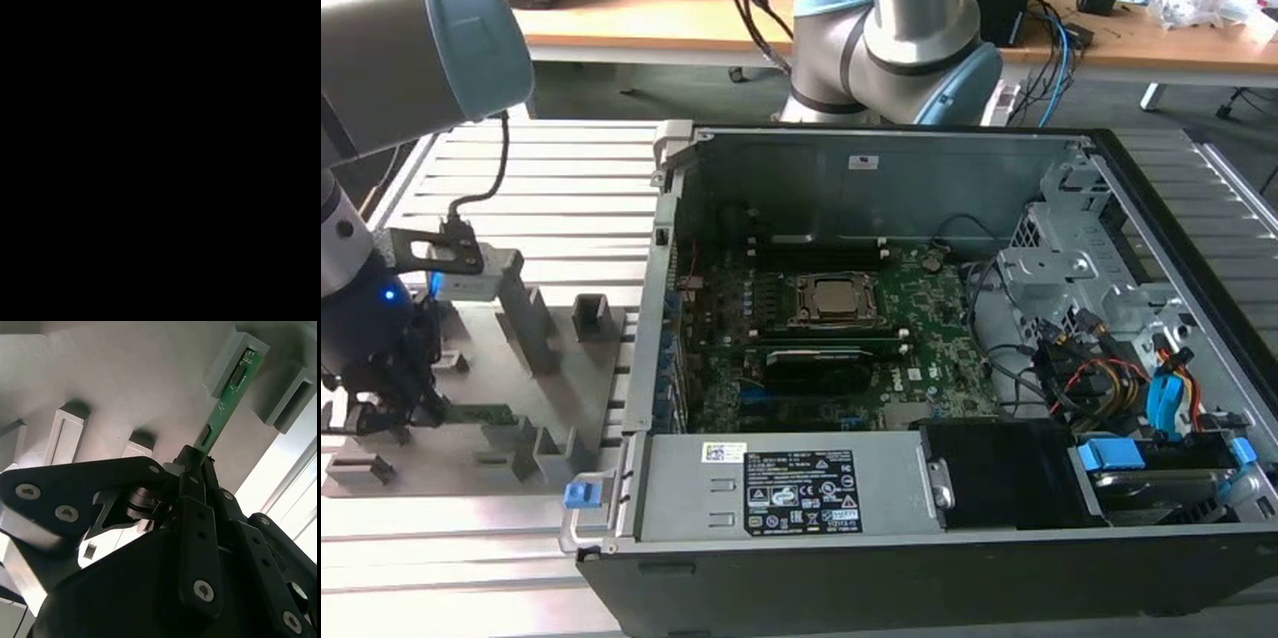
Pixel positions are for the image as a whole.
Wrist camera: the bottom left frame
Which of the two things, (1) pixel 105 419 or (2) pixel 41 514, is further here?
(1) pixel 105 419

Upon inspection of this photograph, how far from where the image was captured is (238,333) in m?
0.14

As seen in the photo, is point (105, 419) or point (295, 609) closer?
point (295, 609)

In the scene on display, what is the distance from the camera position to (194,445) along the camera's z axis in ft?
0.54

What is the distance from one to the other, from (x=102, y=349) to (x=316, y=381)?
0.12 m

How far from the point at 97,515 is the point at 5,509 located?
35 mm

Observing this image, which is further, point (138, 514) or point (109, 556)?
point (138, 514)

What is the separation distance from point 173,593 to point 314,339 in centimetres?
15.8

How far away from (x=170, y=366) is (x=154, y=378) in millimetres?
12

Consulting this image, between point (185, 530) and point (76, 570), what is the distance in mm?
34

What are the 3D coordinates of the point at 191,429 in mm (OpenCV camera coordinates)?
(22, -34, 175)

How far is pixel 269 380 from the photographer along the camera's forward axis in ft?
0.51

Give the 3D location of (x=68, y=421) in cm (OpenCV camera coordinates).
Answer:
(-5.7, -3.7, 17.0)

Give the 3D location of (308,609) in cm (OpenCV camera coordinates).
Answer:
(5.4, 4.7, 9.0)

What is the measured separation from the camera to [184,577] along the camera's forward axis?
0.215 ft

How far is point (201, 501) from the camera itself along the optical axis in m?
0.11

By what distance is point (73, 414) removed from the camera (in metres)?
0.17

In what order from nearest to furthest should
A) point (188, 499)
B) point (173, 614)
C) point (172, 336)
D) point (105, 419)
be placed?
point (173, 614) < point (188, 499) < point (172, 336) < point (105, 419)

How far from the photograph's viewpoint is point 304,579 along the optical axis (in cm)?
9.6

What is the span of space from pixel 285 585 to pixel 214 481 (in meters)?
0.07

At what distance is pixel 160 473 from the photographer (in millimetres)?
123

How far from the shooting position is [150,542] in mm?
83

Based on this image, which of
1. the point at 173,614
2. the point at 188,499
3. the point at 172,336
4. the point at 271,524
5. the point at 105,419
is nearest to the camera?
the point at 173,614
